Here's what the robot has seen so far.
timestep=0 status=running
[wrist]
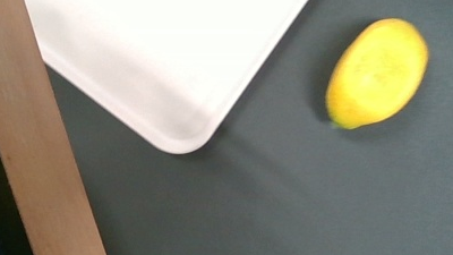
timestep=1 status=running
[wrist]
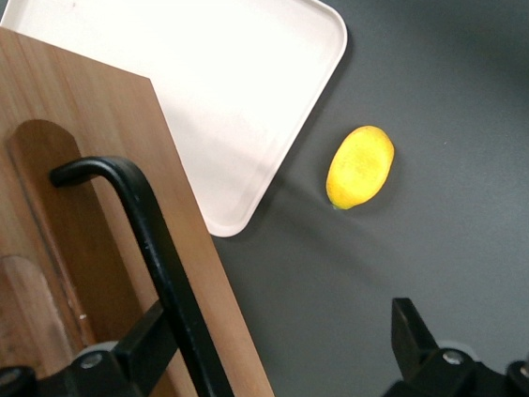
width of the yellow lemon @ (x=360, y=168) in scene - 5 cm.
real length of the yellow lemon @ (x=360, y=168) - 9 cm.
